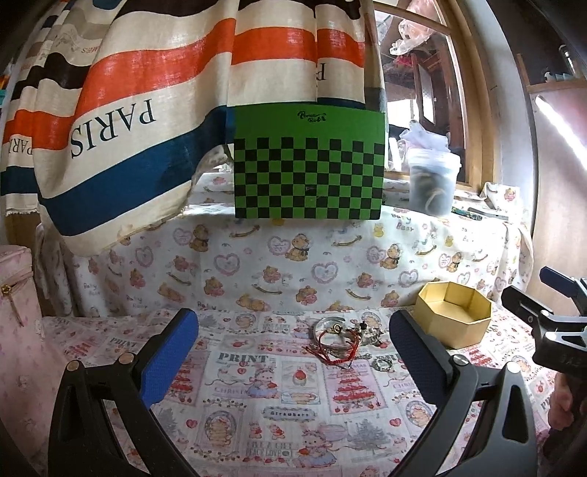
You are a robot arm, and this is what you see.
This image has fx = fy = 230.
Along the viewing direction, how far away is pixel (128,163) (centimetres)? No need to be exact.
Measured from the camera, pixel (128,163) is 21 cm away.
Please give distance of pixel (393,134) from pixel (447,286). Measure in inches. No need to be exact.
A straight line from pixel (393,134) to pixel (447,286) would be 15 in long.
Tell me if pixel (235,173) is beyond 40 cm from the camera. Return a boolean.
false
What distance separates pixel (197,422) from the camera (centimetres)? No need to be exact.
The camera sees pixel (197,422) at a depth of 13 cm.
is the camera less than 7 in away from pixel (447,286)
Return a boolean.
false
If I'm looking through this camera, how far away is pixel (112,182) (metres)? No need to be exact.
The z-distance from the camera to pixel (112,182) is 0.20 m.
